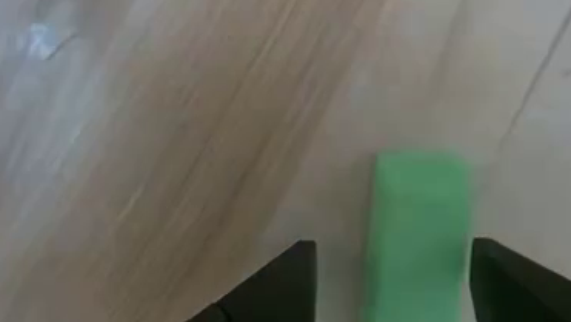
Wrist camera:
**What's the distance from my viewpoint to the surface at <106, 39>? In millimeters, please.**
Seen from the camera, the surface at <106, 39> lies at a depth of 99mm.

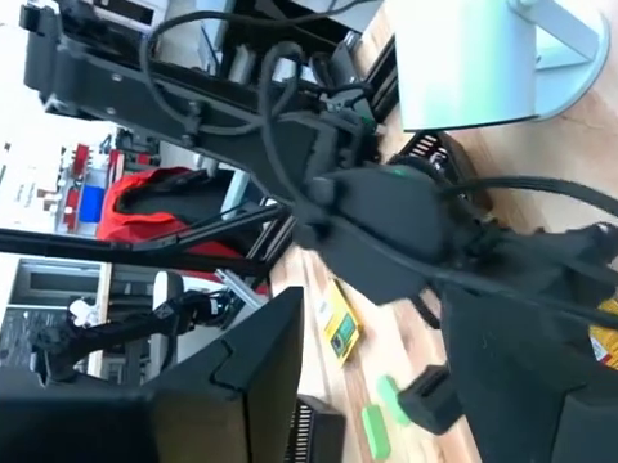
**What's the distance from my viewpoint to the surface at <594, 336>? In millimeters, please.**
Seen from the camera, the surface at <594, 336> lies at a depth of 294mm.

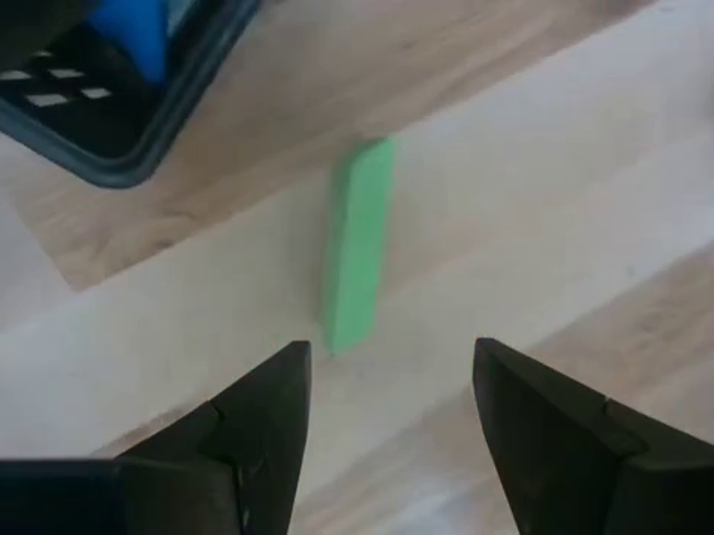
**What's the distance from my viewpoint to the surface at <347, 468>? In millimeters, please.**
Seen from the camera, the surface at <347, 468> lies at a depth of 165mm.

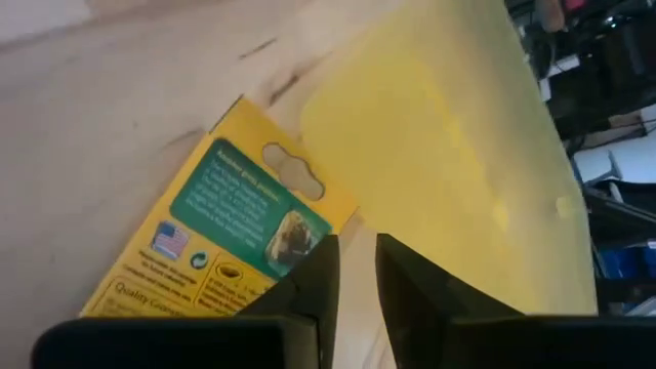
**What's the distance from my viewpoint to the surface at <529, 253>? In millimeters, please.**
Seen from the camera, the surface at <529, 253> lies at a depth of 368mm.

